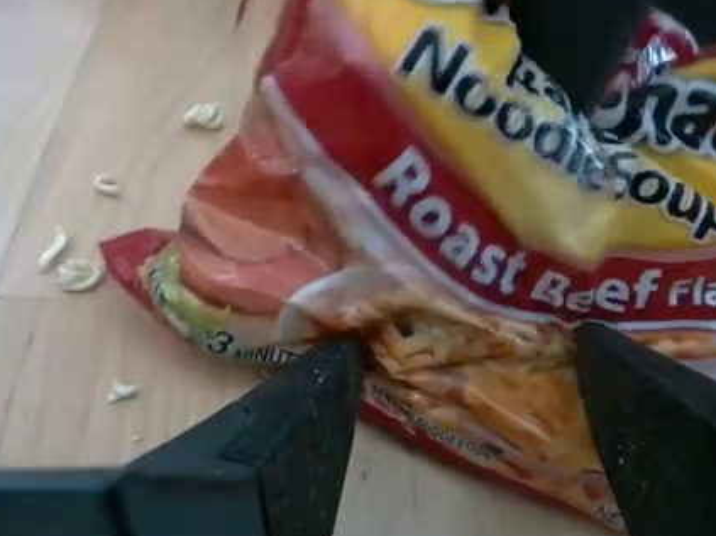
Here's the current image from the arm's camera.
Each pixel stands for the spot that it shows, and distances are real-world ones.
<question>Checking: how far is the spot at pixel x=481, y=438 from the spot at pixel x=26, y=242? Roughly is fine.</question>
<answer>The spot at pixel x=26, y=242 lies at a distance from the spot at pixel x=481, y=438 of about 10 cm.</answer>
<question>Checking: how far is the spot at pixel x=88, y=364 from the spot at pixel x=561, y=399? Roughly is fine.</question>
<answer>The spot at pixel x=561, y=399 lies at a distance from the spot at pixel x=88, y=364 of about 9 cm.</answer>
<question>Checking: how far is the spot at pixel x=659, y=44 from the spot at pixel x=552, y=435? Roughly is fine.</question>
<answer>The spot at pixel x=552, y=435 lies at a distance from the spot at pixel x=659, y=44 of about 7 cm.</answer>
